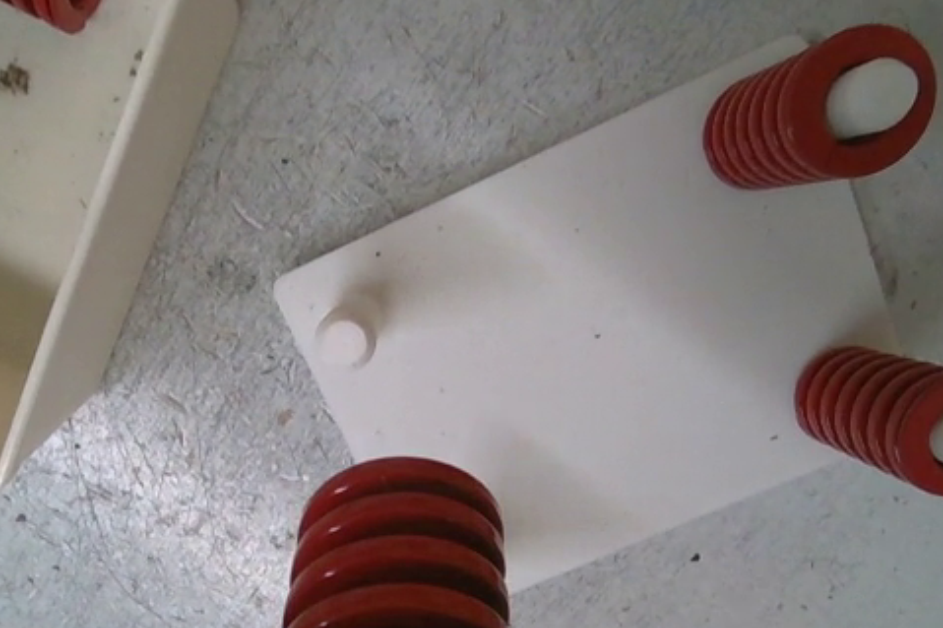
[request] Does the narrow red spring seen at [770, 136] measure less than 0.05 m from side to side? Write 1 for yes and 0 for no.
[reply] 1
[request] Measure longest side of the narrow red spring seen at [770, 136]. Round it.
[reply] The maximum extent of the narrow red spring seen at [770, 136] is roughly 0.06 m.
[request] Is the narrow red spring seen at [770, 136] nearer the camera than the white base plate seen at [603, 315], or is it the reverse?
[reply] Out of the narrow red spring seen at [770, 136] and the white base plate seen at [603, 315], closest to the camera is the narrow red spring.
